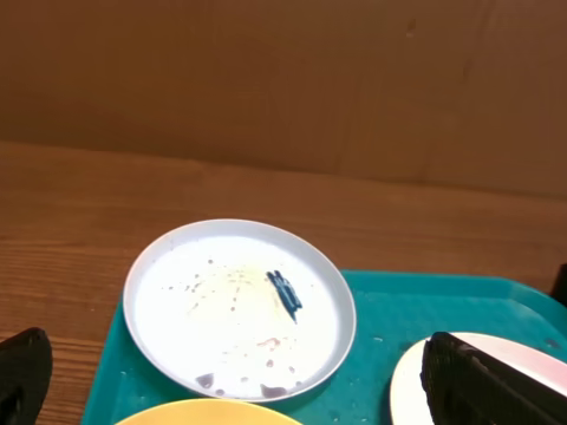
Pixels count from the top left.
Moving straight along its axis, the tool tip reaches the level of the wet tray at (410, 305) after 215 mm.
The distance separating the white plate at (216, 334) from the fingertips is 214 mm.
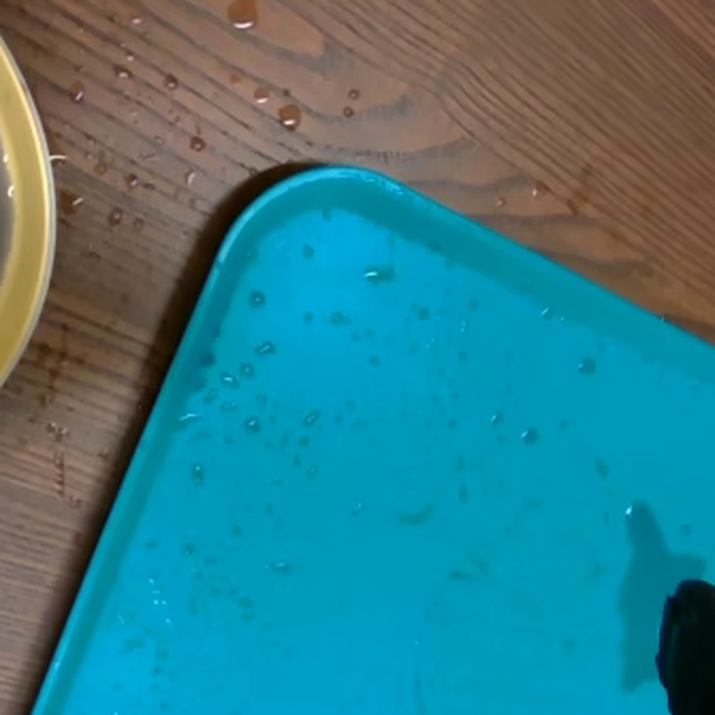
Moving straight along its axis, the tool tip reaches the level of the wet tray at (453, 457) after 187 mm.
